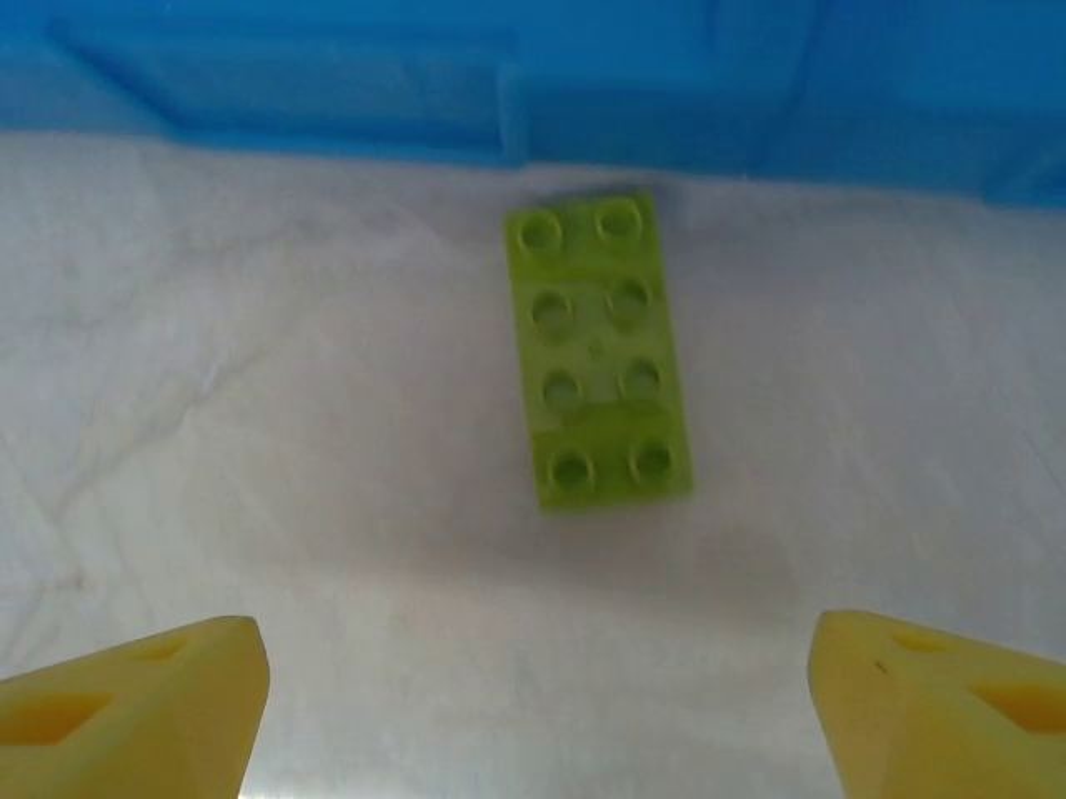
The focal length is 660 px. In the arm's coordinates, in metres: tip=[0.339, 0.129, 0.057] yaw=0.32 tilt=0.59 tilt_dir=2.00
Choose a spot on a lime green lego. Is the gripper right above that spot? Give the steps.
Lime green lego: at (602, 383)
Going straight down, the gripper lands at: (552, 593)
Gap right in the image: about 0.011 m
Gap up in the image: about 0.043 m
Image right, in the arm's axes = (cos(yaw), sin(yaw)) = (cos(0.32), sin(0.32)) = (0.949, 0.315)
Image up, in the arm's axes = (-sin(yaw), cos(yaw)) = (-0.315, 0.949)
Move = gap right * image right + gap up * image up = 0.011 * (0.949, 0.315) + 0.043 * (-0.315, 0.949) = (-0.003, 0.044) m
New position = tip + move = (0.339, 0.129) + (-0.003, 0.044) = (0.336, 0.173) m
Length of the move = sqrt((-0.003)^2 + 0.044^2) = 0.044 m
Lined up (within 0.02 m)? 0.044 >= 0.02, so no
